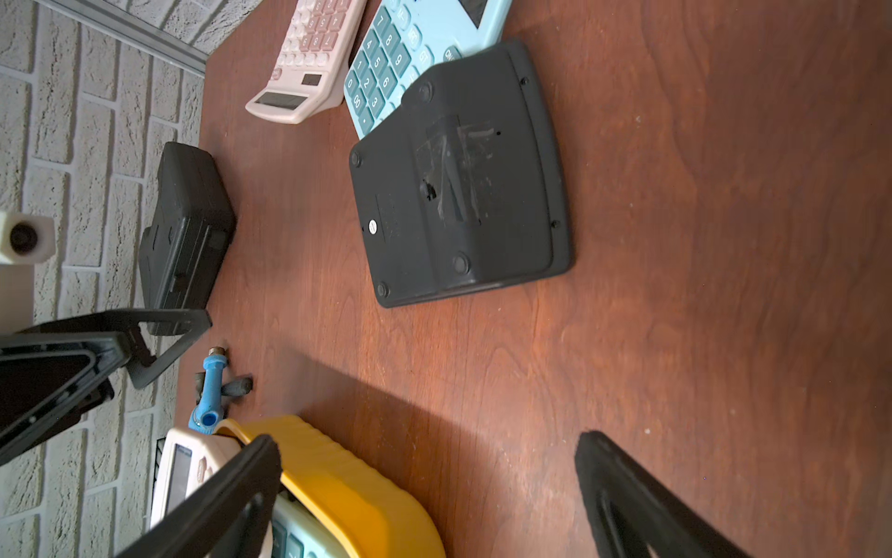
Q1. How much does the wrist need to advance for the fingertips to be even with the light blue calculator at (423, 33)? Tell me briefly.
A1. 7.2 inches or so.

Q2. By how much, and which way, is the light blue calculator at (423, 33) off to the side of the gripper? Tell me briefly.
A2. It comes to 0.3 inches left.

Q3. To aim at the light blue calculator at (423, 33), must I shift up or down in what my camera sees? Tell me briefly.
A3. Looks like up.

